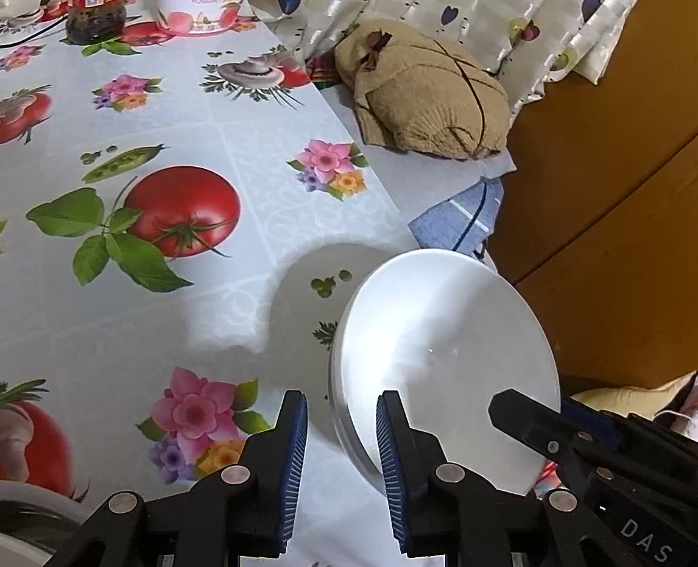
The real-world distance between the vegetable-print oilcloth table at (35, 277) and point (133, 97) is approximately 16.0cm.
In camera coordinates, the vegetable-print oilcloth table at (35, 277) has a depth of 14.4cm.
Depth comparison of point (626, 208) and point (475, 114): the farther is point (626, 208).
The estimated depth of point (559, 373) from the camera is 84.6cm.
Along the optical axis, point (629, 159) is offset behind point (133, 97) by 35.2cm.
